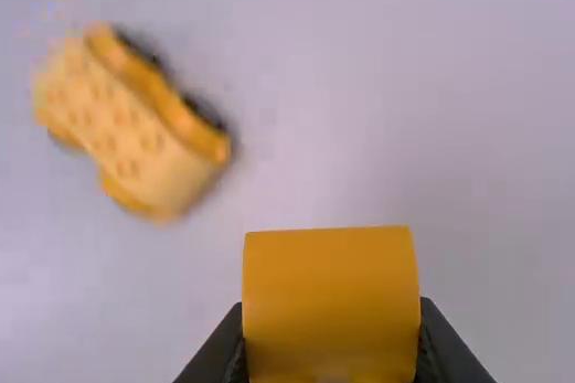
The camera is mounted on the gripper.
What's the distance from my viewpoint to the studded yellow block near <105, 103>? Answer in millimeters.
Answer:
194 mm
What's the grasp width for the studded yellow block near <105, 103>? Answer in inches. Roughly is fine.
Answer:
2 in
